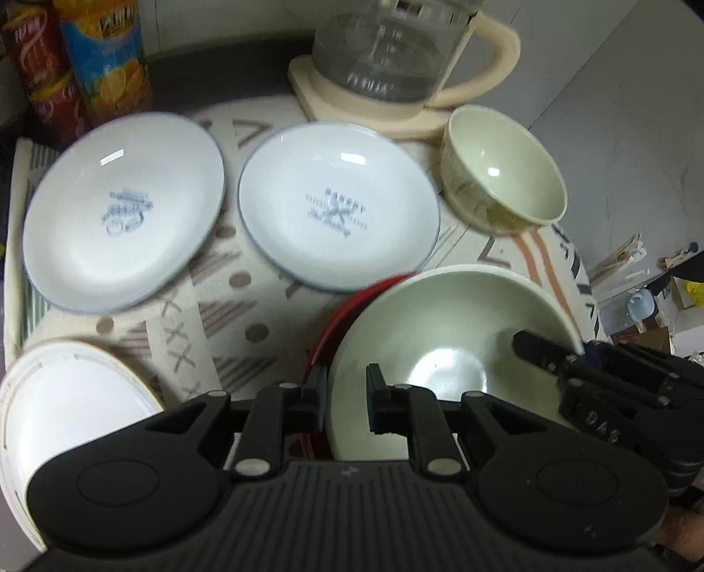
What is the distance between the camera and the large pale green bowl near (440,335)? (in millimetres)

198mm

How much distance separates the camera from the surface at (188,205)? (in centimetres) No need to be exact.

25cm

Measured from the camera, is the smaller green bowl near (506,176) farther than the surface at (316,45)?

Yes

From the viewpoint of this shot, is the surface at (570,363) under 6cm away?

No

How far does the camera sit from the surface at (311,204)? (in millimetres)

286mm

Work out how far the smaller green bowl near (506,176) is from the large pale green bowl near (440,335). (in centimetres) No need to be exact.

25cm

